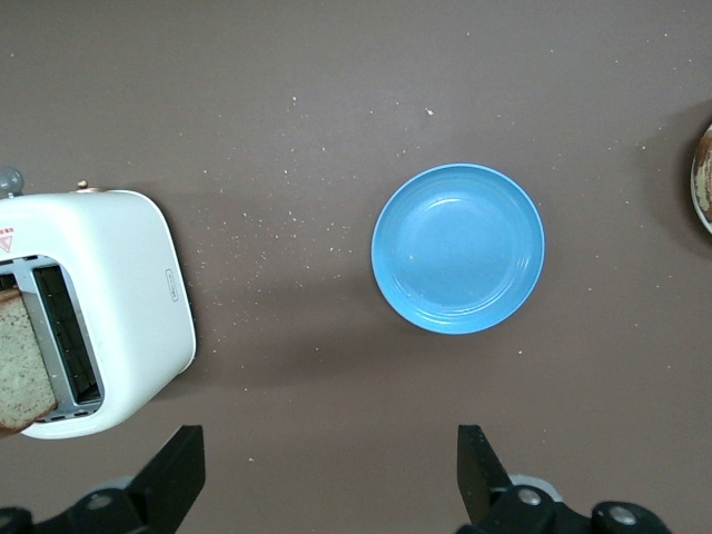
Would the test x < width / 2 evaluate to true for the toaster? yes
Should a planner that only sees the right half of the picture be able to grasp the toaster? no
